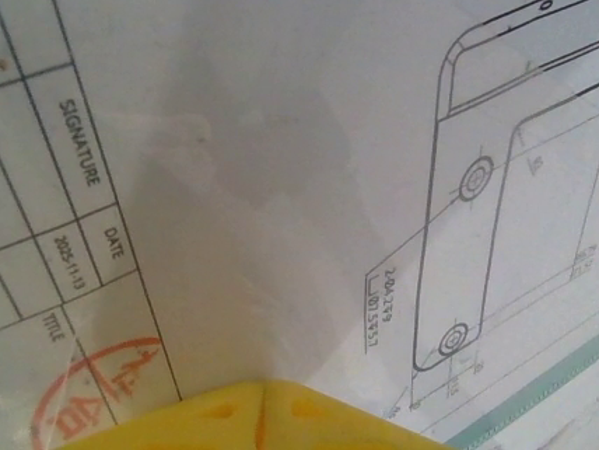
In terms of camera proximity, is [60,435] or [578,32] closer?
[60,435]

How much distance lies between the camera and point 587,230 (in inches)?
5.57

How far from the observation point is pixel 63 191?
61mm

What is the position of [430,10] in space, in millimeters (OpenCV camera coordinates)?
(18, -30, 79)

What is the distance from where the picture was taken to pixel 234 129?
0.070m

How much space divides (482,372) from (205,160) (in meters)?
0.110

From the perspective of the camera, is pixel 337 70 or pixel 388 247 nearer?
pixel 337 70

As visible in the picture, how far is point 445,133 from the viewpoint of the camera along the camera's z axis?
9.3 centimetres

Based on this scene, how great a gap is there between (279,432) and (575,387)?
0.170 m

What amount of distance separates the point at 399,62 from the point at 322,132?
0.015 metres

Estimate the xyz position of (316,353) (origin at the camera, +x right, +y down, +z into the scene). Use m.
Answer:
(0.003, 0.024, 0.101)

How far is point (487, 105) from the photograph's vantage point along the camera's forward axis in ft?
0.314

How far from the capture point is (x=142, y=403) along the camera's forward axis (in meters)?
0.081

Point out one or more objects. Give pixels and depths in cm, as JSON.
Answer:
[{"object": "sheet", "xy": [231, 114], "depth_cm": 6.9}]

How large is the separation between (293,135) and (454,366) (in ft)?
0.280

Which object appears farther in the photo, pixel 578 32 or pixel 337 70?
pixel 578 32

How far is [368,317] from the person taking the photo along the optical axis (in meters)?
0.104

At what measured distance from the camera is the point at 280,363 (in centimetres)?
9.6
